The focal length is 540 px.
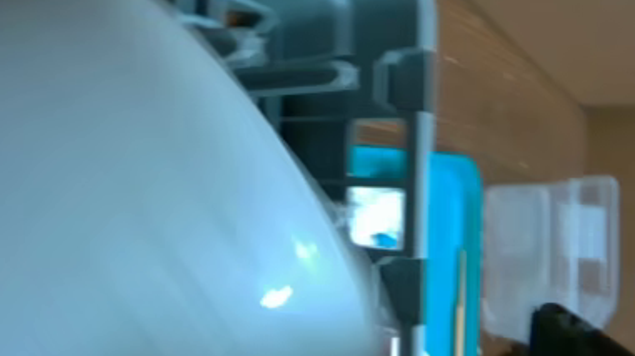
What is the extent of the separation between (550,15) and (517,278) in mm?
292

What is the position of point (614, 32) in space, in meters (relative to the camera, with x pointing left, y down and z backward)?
(-0.354, -0.173, -0.614)

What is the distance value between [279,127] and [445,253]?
28.1 centimetres

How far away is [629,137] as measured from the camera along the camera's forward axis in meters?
1.07

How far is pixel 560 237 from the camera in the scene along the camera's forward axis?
544mm

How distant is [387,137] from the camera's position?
422mm

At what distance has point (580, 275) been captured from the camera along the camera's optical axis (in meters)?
0.81

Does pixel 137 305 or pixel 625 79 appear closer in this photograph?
pixel 137 305

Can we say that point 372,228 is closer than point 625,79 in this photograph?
Yes

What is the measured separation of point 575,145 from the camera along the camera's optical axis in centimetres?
101.8

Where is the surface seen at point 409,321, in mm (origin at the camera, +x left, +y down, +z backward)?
(-41, 63, -244)

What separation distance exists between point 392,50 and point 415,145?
4.7 centimetres

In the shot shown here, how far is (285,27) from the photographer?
0.916 feet

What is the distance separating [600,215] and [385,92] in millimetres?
671

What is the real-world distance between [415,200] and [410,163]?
1.7cm

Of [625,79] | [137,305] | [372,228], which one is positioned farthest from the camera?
[625,79]

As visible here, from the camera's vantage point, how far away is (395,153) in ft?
1.32

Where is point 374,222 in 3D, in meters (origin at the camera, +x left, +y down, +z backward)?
(-0.038, 0.029, -0.361)

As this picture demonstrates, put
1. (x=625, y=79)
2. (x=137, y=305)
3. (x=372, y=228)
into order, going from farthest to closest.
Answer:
(x=625, y=79) → (x=372, y=228) → (x=137, y=305)

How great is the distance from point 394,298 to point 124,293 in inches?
7.23

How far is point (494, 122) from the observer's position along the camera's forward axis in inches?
24.69

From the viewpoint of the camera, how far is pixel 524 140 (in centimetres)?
73.2
